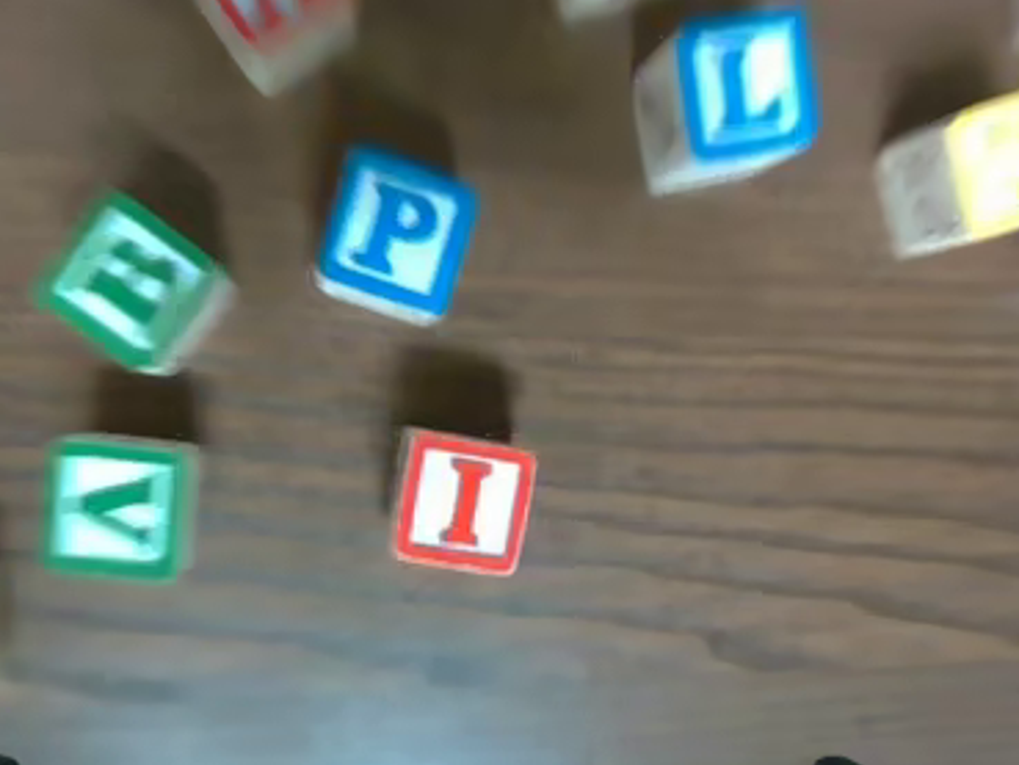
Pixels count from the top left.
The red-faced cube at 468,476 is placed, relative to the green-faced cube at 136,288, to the right in this shot.
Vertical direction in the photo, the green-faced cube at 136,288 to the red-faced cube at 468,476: down.
